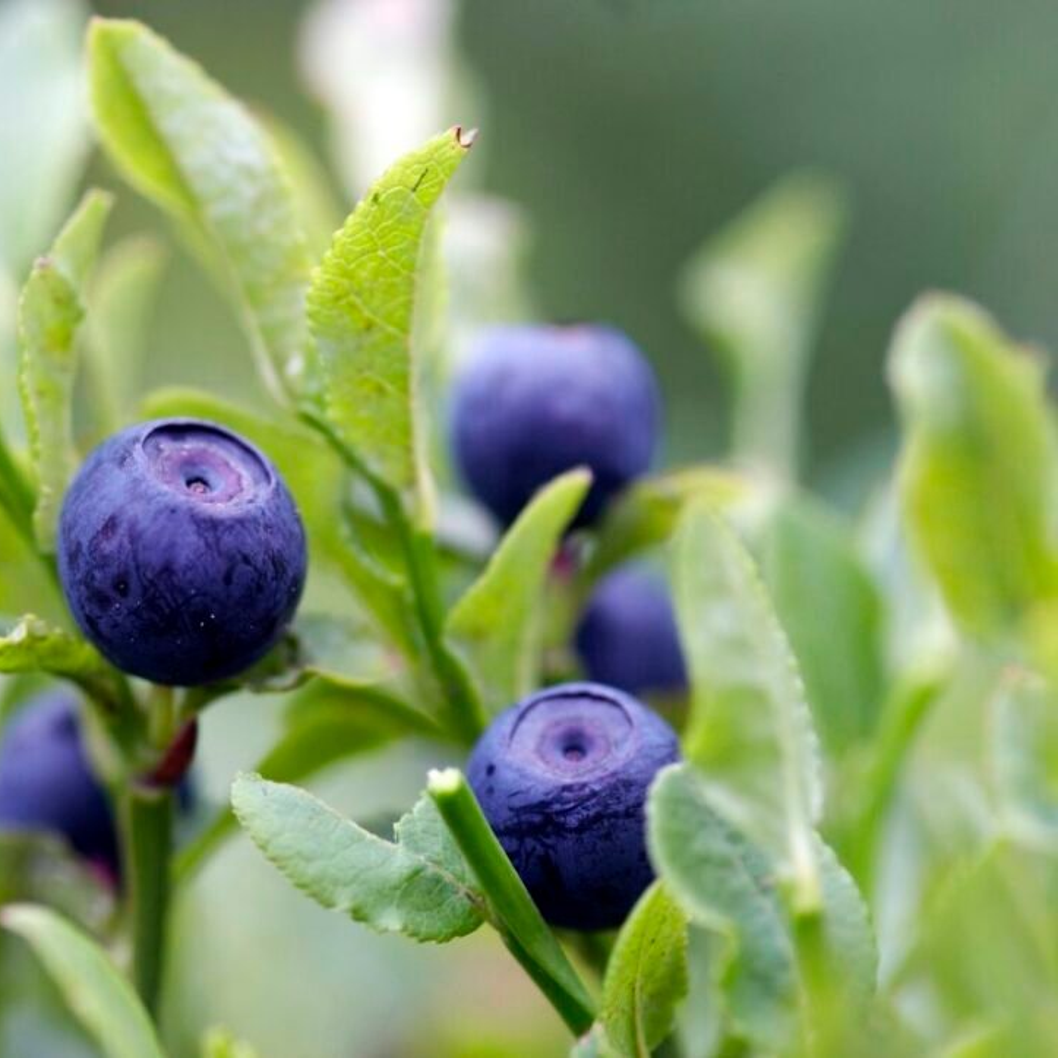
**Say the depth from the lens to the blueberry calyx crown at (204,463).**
approx. 10.0 centimetres

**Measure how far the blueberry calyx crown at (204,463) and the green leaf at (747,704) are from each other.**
approx. 2.0 centimetres

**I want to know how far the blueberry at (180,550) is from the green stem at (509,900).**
approx. 1.5 centimetres

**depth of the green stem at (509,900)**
approx. 9.6 centimetres

